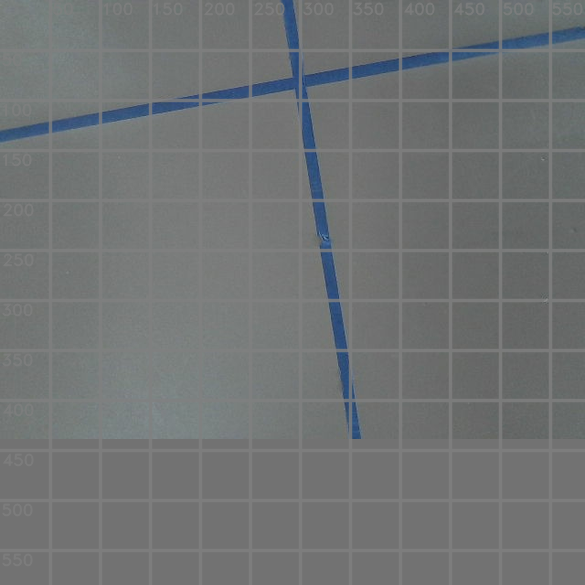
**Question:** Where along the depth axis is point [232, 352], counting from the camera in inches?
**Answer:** 15.0 in.

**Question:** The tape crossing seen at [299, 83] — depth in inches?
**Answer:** 14.3 in.

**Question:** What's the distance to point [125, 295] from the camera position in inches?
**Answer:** 15.1 in.

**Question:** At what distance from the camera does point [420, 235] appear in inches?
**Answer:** 14.4 in.

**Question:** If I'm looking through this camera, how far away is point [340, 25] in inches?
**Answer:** 14.1 in.

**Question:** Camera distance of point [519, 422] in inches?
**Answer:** 14.6 in.

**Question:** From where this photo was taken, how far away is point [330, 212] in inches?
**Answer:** 14.5 in.

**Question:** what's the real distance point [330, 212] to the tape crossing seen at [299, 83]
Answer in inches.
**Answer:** 4.5 in.

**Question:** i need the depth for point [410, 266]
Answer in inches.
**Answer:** 14.5 in.

